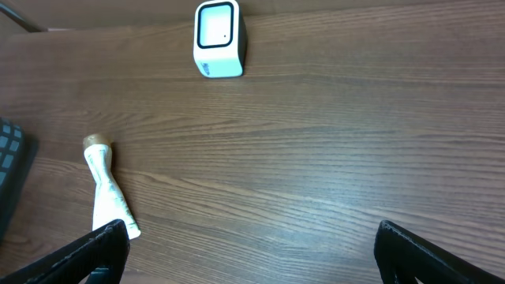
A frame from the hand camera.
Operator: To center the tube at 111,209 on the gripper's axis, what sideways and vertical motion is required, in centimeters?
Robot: left by 24.0; down by 21.8
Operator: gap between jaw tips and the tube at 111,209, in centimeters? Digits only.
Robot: 42.5
